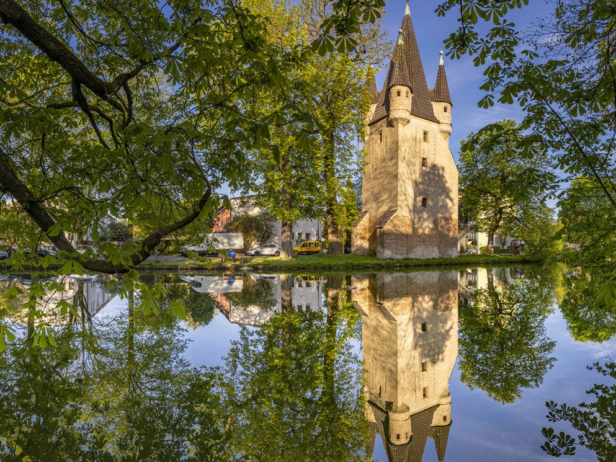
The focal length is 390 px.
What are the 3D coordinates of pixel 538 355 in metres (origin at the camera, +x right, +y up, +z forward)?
(4.21, -2.27, 6.57)

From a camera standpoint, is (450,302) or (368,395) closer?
(368,395)

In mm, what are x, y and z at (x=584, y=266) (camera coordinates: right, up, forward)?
(3637, -474, 4617)

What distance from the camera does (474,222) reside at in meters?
37.9

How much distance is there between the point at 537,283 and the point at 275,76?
18.6 m

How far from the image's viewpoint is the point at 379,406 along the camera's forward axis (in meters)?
4.88

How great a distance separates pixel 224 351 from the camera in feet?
24.7

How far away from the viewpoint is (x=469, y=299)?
42.4 ft

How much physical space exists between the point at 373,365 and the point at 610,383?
3565 mm

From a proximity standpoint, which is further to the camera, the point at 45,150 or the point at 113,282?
the point at 45,150

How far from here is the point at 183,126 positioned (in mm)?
3586

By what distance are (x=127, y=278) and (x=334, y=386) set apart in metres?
3.65

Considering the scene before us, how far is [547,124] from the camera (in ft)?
14.0

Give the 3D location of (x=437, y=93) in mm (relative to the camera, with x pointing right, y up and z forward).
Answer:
(10718, 11196, 29915)

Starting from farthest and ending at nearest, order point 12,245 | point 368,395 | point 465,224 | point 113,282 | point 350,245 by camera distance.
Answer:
1. point 465,224
2. point 350,245
3. point 368,395
4. point 12,245
5. point 113,282

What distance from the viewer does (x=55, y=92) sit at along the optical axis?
7.05 meters

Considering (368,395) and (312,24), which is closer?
(368,395)

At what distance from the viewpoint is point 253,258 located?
29.6 metres

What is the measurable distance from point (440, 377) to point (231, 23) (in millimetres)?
5640

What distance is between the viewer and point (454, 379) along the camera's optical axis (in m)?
5.76

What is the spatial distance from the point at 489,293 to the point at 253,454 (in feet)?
42.3

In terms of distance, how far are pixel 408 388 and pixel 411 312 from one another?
5.25m

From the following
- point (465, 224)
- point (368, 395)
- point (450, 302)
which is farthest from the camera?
point (465, 224)
